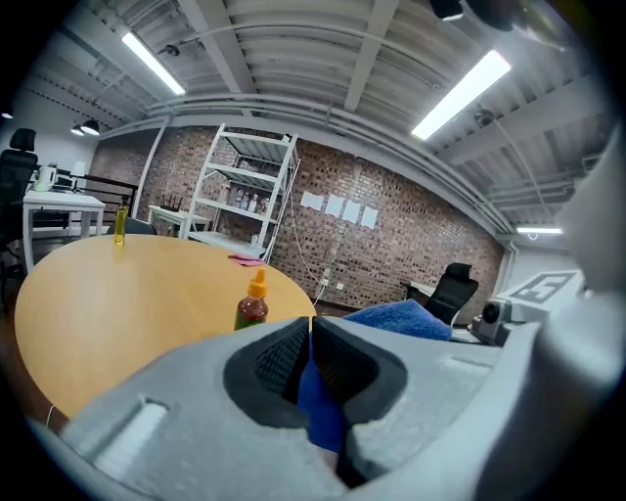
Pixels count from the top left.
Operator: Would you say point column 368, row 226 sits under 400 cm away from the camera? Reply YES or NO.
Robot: YES.
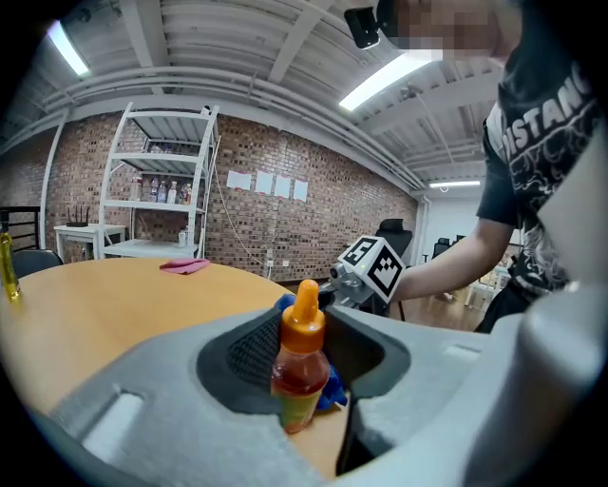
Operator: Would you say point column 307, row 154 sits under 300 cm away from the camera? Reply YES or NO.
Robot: YES.
